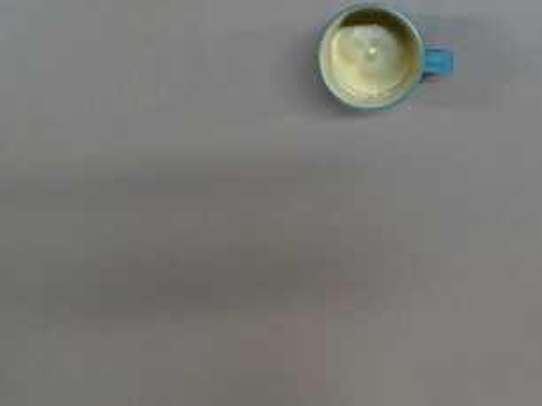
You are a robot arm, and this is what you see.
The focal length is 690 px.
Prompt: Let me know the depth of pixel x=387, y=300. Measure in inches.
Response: 26 inches

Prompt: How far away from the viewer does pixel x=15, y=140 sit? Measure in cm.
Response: 68 centimetres

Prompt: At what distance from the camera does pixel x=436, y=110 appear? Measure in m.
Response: 0.61 metres

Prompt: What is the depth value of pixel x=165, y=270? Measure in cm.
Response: 69 centimetres

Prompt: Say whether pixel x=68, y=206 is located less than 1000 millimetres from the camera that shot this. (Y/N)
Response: Y

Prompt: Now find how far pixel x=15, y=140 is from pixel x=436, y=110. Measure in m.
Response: 0.40 metres

